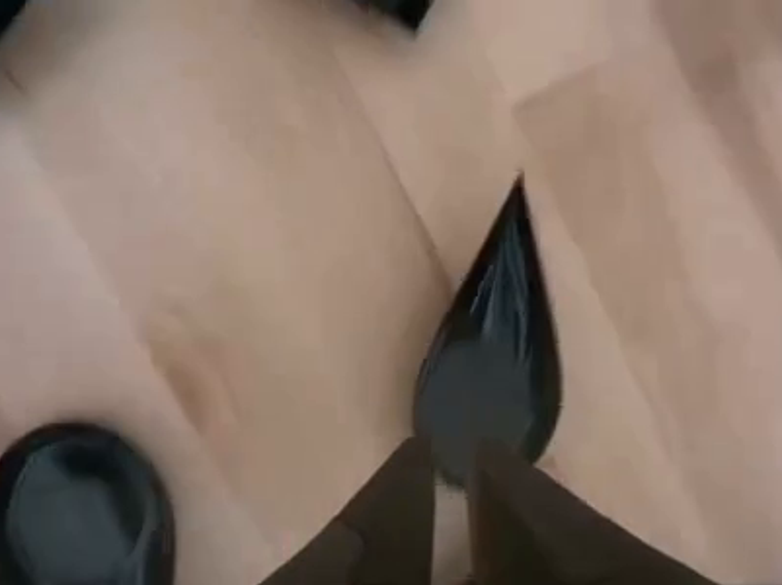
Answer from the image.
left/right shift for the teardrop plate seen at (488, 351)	Right 1.8cm
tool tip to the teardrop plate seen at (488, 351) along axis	8.9cm
